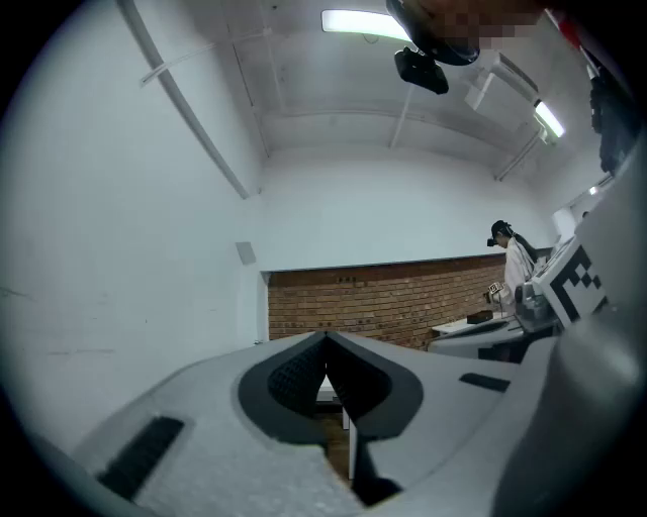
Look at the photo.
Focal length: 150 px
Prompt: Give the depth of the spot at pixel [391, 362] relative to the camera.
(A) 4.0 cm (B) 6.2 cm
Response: B

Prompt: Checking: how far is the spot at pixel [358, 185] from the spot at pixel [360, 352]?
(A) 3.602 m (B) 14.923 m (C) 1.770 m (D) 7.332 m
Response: C

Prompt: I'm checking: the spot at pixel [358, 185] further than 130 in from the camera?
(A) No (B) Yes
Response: A

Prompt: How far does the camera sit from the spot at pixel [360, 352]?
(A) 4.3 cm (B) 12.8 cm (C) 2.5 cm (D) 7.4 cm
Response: D

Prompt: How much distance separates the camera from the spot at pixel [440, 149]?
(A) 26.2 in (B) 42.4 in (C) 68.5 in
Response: C

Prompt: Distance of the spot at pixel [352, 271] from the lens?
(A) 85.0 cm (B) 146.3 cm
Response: B

